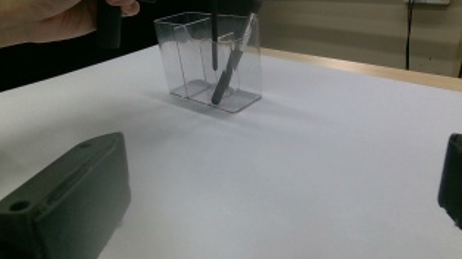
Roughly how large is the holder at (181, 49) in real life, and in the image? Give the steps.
Physical span ≈ 12.0 cm
Opposite edges: (208, 13), (208, 105)
Span in the image = 105 - 13 = 92 px
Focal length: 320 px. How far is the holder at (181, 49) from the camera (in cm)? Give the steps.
Distance from the camera = focal length * physical span / span in the image = 320 * 12.0 / 92 = 41.7 cm
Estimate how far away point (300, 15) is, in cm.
165.0
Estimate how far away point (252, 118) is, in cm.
36.5
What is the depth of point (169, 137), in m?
0.341
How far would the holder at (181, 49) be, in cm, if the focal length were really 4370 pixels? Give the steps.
Distance from the camera = focal length * physical span / span in the image = 4370 * 12.0 / 92 = 570.0 cm
